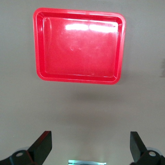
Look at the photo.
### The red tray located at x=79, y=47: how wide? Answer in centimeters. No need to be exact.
Measured across, the red tray located at x=79, y=47 comes to 33 centimeters.

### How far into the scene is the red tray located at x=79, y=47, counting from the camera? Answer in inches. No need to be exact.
Along the camera's viewing axis, the red tray located at x=79, y=47 is 21 inches out.

